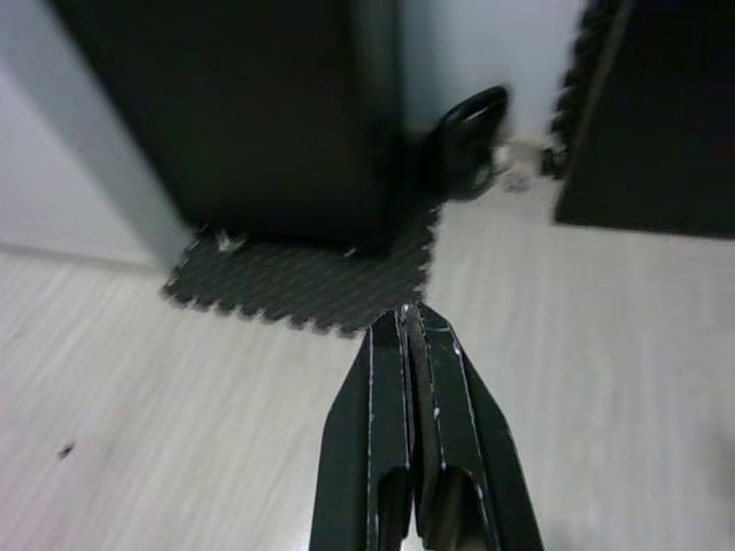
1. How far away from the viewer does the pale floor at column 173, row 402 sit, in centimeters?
approx. 92.6 centimeters
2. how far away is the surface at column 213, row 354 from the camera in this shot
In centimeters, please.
approx. 97.3 centimeters
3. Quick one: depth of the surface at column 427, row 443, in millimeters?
approx. 72 millimeters
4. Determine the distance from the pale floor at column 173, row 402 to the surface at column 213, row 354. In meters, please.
approx. 0.118 meters
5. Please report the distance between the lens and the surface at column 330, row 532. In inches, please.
approx. 2.5 inches
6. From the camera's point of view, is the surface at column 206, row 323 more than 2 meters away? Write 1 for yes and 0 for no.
0
